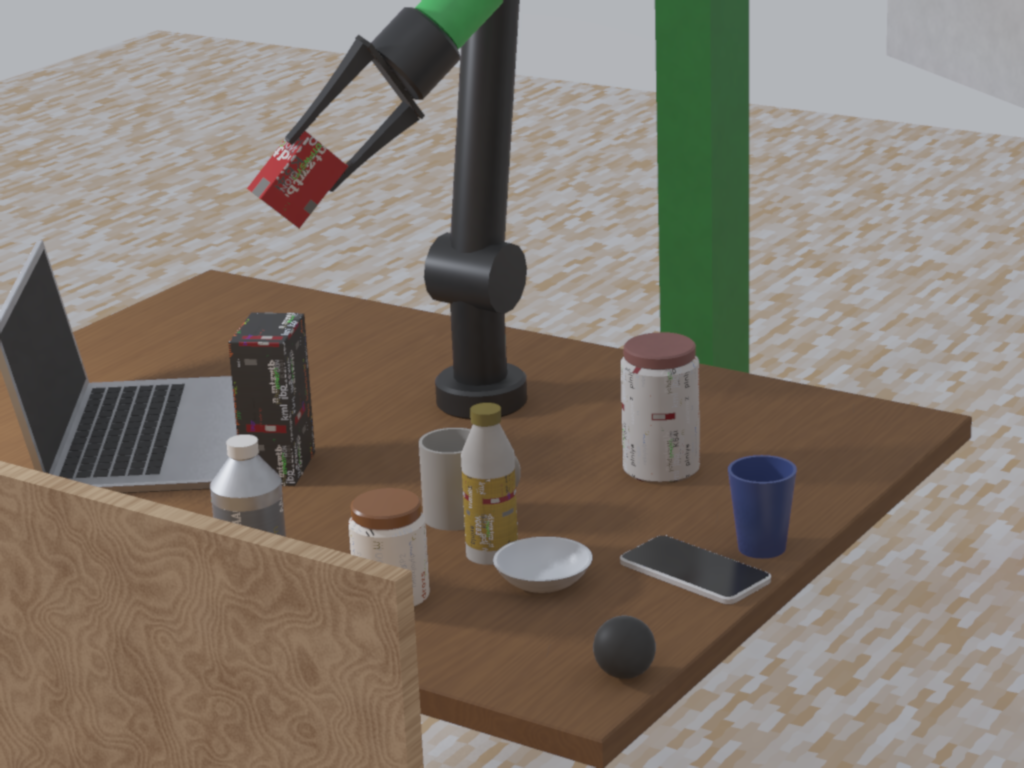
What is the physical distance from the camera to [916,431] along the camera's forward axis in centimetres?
255.1

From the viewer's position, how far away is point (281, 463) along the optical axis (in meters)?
2.47

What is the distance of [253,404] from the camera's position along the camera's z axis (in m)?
2.45

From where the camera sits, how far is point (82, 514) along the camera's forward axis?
5.879 feet

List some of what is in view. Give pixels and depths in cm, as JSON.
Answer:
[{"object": "box", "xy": [297, 178], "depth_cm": 229.9}, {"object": "laptop", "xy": [104, 415], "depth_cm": 265.5}]

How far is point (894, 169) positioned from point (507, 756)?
10.700 feet

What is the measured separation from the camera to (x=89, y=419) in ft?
8.68

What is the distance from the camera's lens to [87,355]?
287.5 centimetres

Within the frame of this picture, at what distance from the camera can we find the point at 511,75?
8.366 feet

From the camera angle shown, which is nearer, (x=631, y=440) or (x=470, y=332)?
(x=631, y=440)

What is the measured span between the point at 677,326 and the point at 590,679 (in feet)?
7.46

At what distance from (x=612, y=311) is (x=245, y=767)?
12.224 ft

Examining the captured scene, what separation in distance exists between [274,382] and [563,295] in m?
3.17

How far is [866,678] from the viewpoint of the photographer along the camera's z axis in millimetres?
3782

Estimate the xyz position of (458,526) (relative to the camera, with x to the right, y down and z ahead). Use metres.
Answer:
(-0.055, 0.147, 2.360)

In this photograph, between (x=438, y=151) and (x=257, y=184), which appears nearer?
(x=257, y=184)

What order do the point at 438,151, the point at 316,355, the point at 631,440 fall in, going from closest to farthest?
1. the point at 631,440
2. the point at 316,355
3. the point at 438,151

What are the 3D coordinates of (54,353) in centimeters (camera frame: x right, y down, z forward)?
(-52.6, -3.5, 262.3)
